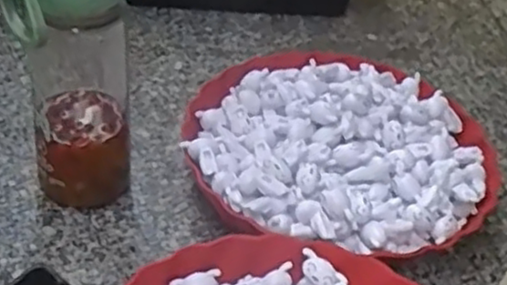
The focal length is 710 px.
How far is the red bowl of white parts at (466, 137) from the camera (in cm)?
57.6
